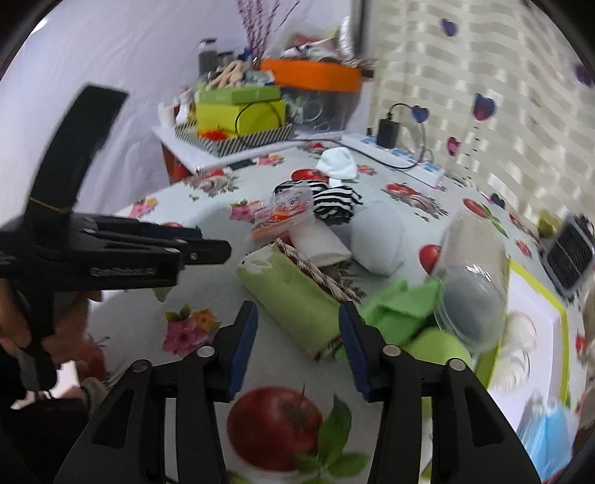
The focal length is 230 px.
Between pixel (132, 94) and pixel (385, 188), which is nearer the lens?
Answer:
pixel (385, 188)
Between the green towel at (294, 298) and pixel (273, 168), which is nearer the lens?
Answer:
the green towel at (294, 298)
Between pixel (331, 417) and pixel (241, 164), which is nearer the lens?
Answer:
pixel (331, 417)
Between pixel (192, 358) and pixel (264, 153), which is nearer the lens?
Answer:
pixel (192, 358)
